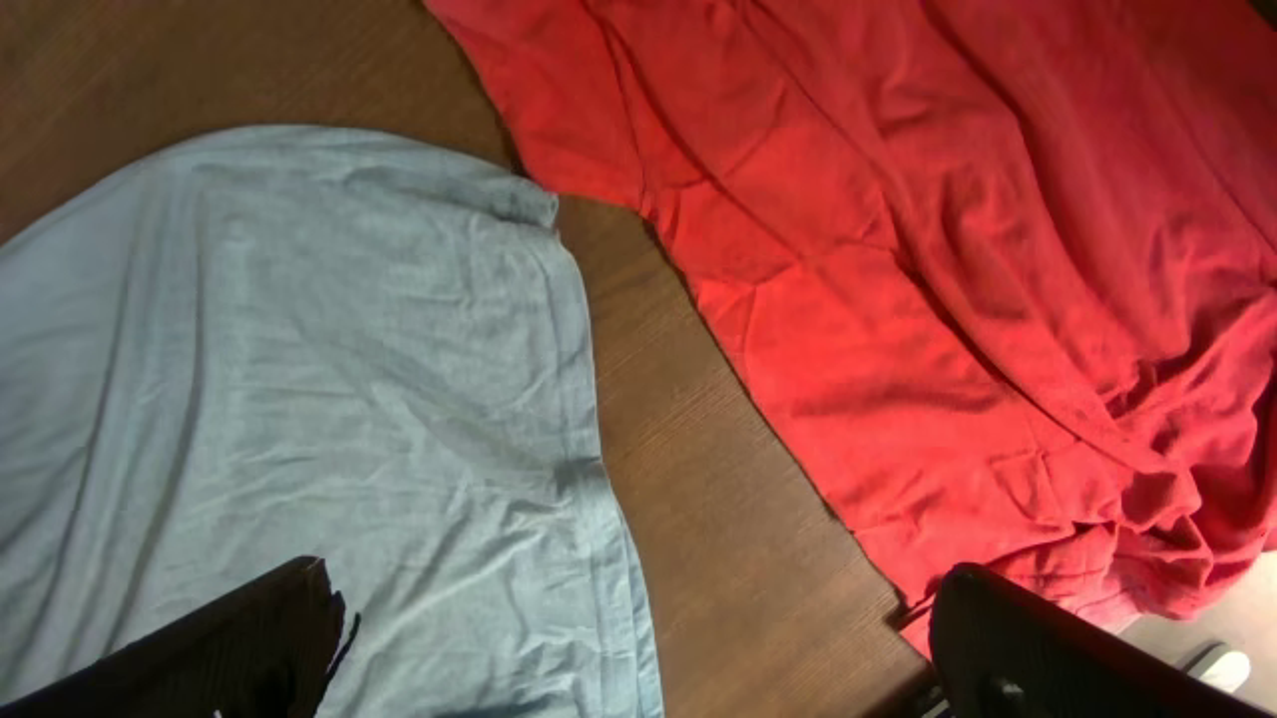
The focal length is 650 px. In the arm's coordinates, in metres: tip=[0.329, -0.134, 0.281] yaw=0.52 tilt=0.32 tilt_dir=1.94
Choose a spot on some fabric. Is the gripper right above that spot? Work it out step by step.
Fabric: pixel (300, 369)
Where the gripper would land: (610, 360)
Offset right in the picture ≈ -0.178 m
Offset up in the picture ≈ -0.005 m
Picture right, in the arm's axes = (cos(yaw), sin(yaw)) = (cos(0.52), sin(0.52)) = (0.868, 0.497)
Picture up, in the arm's axes = (-sin(yaw), cos(yaw)) = (-0.497, 0.868)
Move = offset right × picture right + offset up × picture up = -0.178 × (0.868, 0.497) + (-0.005) × (-0.497, 0.868) = (-0.152, -0.093) m
Target = tip + move = (0.329, -0.134) + (-0.152, -0.093) = (0.177, -0.227) m
Distance to move = √((-0.152)² + (-0.093)²) = 0.178 m
Lined up (within 0.02 m)? 0.178 ≥ 0.02, so no
